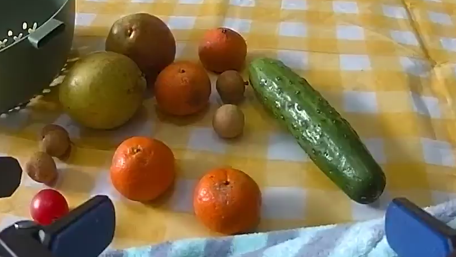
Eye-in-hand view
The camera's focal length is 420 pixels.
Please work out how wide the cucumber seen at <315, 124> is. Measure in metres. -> 0.036 metres.
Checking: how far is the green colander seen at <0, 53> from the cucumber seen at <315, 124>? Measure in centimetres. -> 24.9 centimetres.
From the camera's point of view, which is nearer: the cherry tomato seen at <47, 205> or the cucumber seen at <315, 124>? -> The cherry tomato.
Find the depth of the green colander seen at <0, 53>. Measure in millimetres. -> 288 millimetres.
